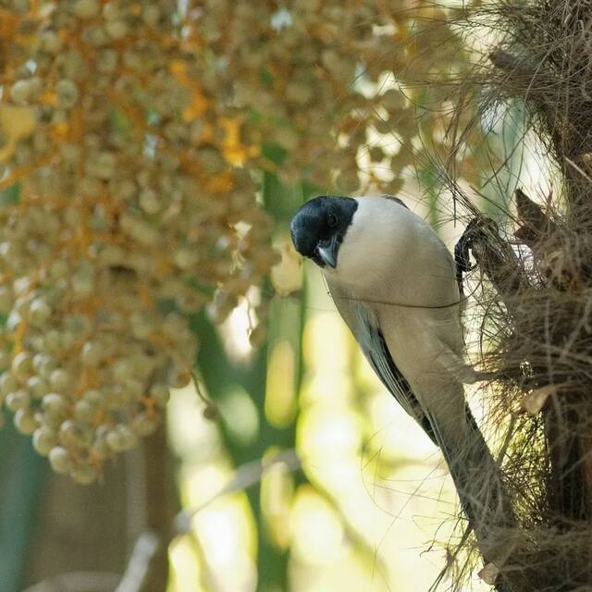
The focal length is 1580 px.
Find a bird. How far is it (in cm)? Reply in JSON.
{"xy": [410, 334], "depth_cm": 104.7}
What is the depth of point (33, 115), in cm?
87.3
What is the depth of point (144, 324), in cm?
89.4
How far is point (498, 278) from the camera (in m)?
0.80
